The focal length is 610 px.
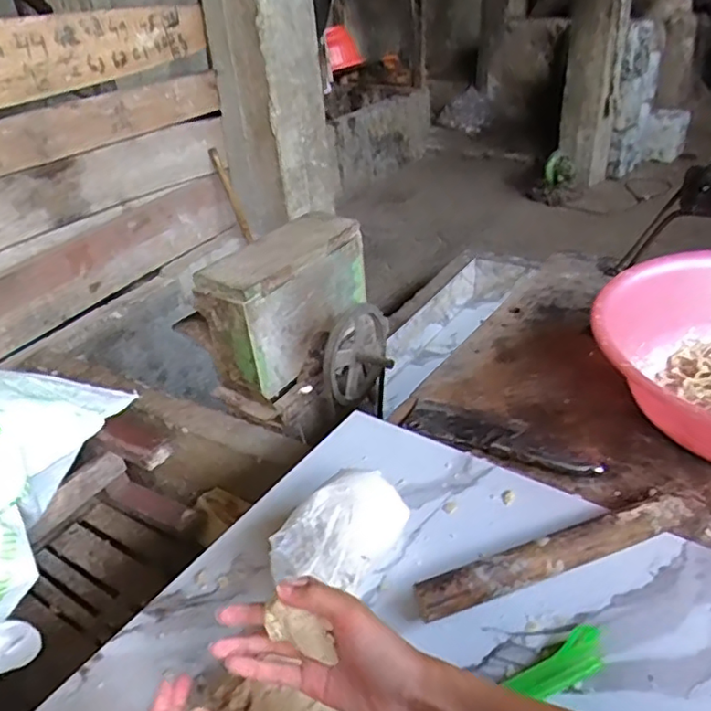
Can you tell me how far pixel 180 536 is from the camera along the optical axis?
1141 millimetres

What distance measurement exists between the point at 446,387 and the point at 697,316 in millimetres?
398

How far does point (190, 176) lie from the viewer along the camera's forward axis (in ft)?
6.336

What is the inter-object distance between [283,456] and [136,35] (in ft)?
4.145

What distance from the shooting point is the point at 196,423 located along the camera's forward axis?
3.929ft

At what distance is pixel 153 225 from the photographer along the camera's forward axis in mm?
1775

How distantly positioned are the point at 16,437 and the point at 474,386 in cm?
70.8

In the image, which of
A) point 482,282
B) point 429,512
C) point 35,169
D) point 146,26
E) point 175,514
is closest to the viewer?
point 429,512

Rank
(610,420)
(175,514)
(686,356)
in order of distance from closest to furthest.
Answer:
(610,420)
(686,356)
(175,514)

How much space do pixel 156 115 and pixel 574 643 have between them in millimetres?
1719

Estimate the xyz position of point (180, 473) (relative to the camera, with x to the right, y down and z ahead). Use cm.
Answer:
(-36.6, 24.8, 128.3)

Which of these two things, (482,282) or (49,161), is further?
(482,282)

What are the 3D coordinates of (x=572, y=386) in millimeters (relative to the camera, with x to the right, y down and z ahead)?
(295, 42, 834)

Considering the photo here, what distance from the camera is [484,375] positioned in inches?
35.09

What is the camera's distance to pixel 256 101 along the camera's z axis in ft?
6.041

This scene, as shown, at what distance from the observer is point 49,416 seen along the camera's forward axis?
1028 mm

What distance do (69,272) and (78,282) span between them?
35mm

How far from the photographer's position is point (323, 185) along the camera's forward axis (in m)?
2.059

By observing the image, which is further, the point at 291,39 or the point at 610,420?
the point at 291,39

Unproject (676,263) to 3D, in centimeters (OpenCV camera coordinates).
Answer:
(45.3, -12.9, 86.4)

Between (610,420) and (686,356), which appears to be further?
(686,356)

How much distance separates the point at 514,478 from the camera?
693 millimetres

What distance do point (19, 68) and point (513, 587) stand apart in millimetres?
1508
